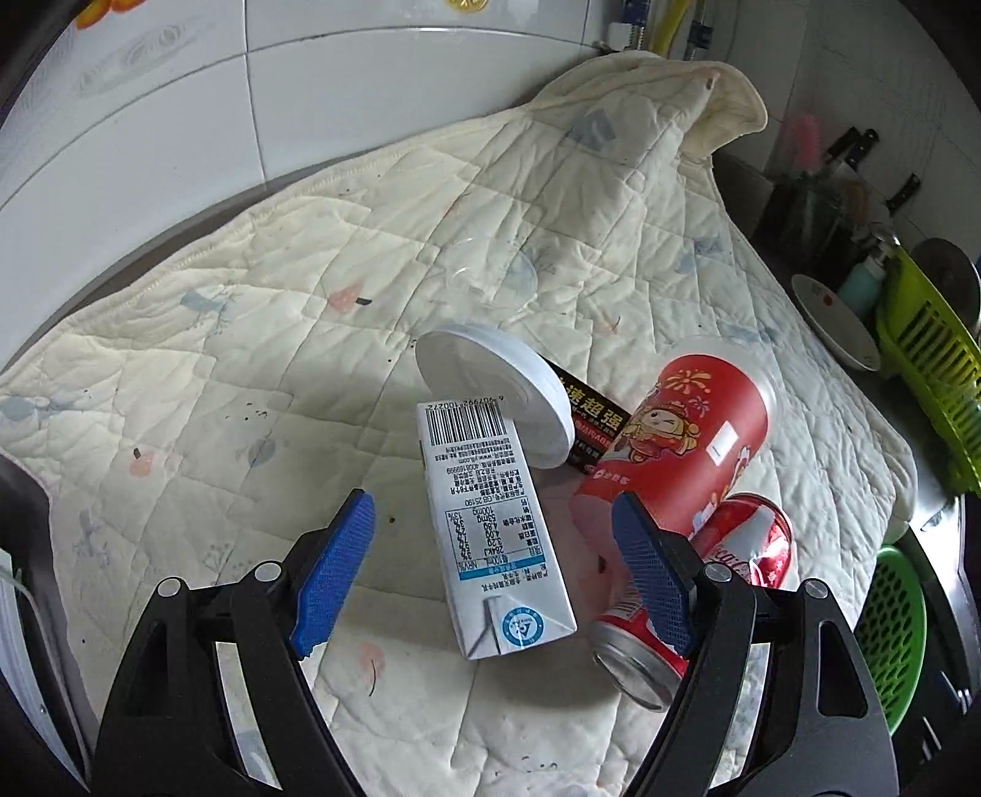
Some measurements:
I'm about to grab the white milk carton. How wide is it?
Answer: 0.040 metres.
Between the white milk carton and the black packet, what's closest to the camera?
Answer: The white milk carton.
How far away from the viewer does the red cola can sit?
Answer: 0.134 metres.
